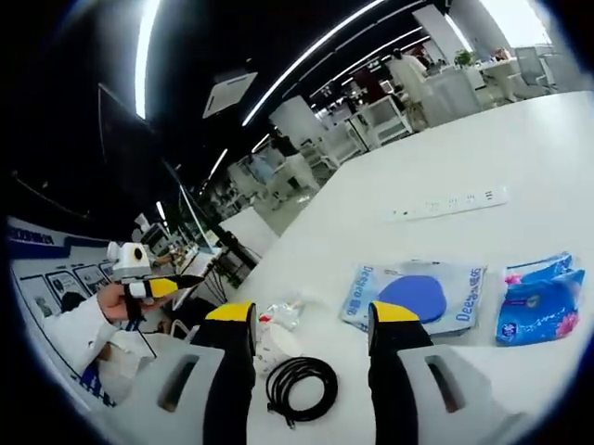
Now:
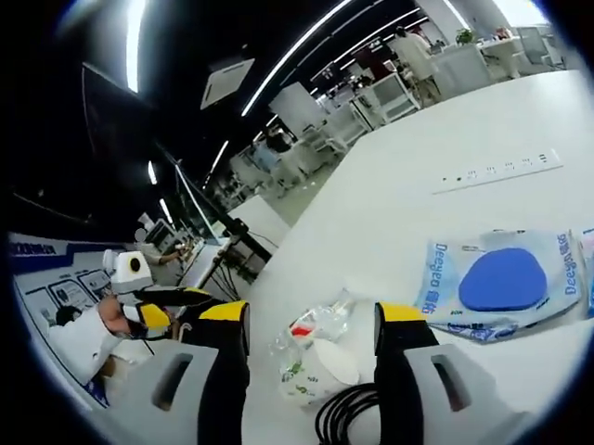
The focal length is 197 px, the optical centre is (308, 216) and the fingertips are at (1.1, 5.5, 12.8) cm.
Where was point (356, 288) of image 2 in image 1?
[306, 294]
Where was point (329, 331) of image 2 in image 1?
[284, 321]
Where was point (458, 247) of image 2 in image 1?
[382, 270]
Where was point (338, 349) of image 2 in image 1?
[290, 335]
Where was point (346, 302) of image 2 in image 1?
[297, 302]
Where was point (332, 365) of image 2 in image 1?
[282, 343]
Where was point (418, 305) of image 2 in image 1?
[344, 308]
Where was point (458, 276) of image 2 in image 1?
[376, 291]
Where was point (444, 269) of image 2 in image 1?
[366, 285]
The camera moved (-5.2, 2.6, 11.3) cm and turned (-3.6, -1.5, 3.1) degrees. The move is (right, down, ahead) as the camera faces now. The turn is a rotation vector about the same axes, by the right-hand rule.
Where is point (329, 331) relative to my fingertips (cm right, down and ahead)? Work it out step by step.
In image 1: (284, 321)
Lens distortion: too large to triangulate
Depth ~ 22.0 cm
Right of the camera ~ 2.8 cm
Down from the camera ~ 14.8 cm
From the fingertips = (right, down, depth) - fingertips = (2.8, 14.8, 22.0) - (1.1, 5.5, 12.8) = (1.7, 9.3, 9.2) cm
Would the fingertips close on that exact spot? no
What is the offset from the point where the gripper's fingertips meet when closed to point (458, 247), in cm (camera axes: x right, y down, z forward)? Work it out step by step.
In image 1: (382, 270)
Lens distortion: too large to triangulate
Depth ~ 18.7 cm
Right of the camera ~ 18.6 cm
Down from the camera ~ 3.9 cm
From the fingertips = (right, down, depth) - fingertips = (18.6, 3.9, 18.7) - (1.1, 5.5, 12.8) = (17.5, -1.6, 5.9) cm
Would the fingertips close on that exact spot? no
